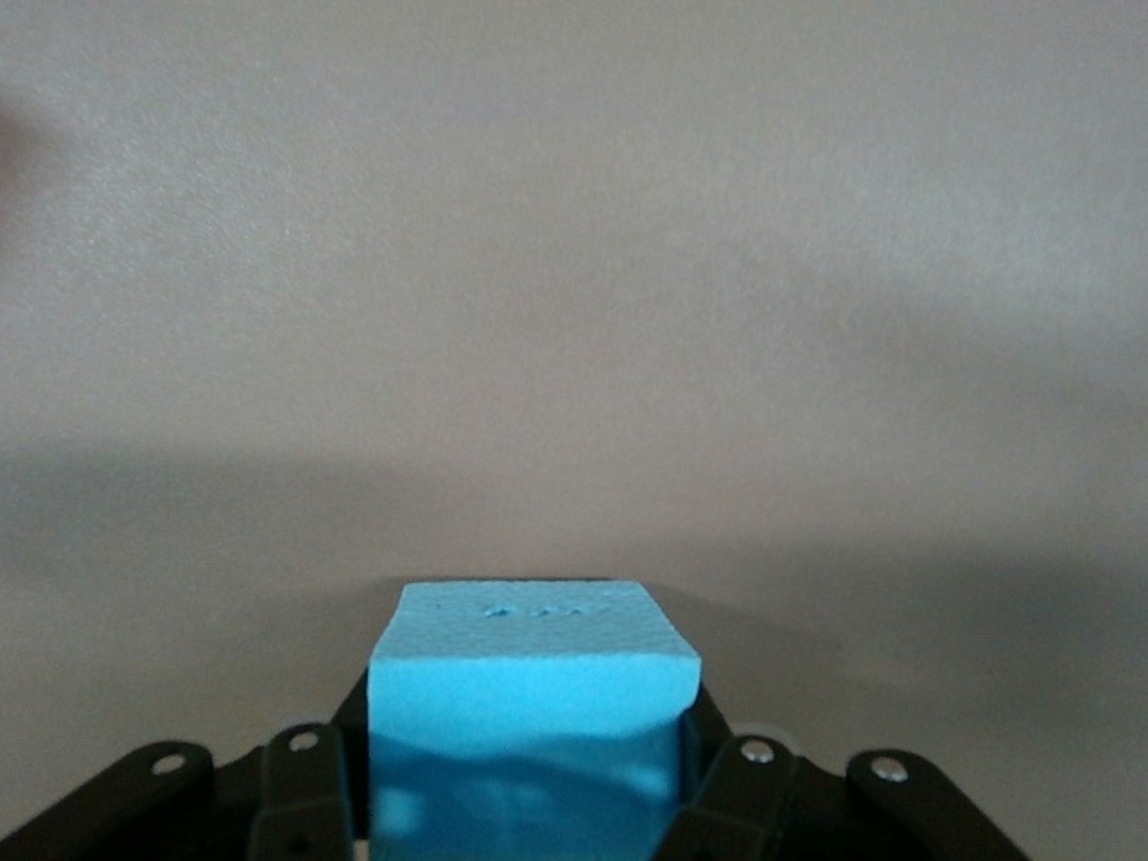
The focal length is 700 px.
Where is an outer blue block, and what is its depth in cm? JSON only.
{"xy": [528, 700], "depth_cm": 11.8}
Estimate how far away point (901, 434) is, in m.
0.188
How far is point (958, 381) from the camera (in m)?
0.188
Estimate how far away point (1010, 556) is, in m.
0.192
